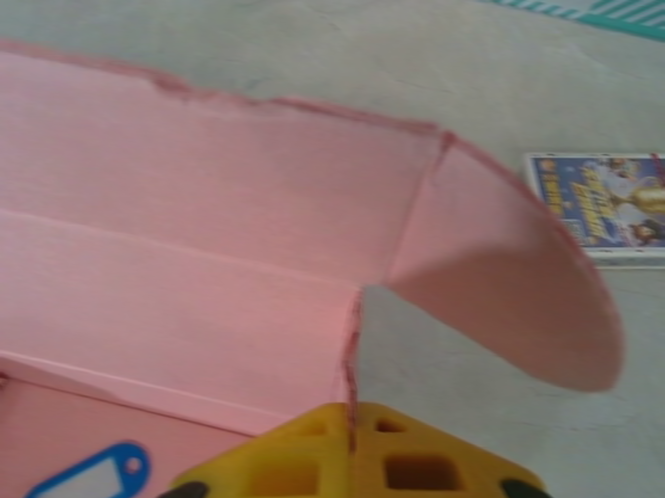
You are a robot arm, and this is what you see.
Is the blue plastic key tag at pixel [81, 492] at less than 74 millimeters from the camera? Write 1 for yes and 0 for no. 0
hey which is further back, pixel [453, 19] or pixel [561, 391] pixel [453, 19]
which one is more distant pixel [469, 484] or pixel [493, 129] pixel [493, 129]
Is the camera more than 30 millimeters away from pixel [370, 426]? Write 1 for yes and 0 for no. 1
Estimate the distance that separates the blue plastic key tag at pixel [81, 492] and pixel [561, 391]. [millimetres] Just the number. 206
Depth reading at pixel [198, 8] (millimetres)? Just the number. 312
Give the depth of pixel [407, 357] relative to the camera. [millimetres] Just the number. 213
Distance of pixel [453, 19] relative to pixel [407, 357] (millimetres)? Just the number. 232
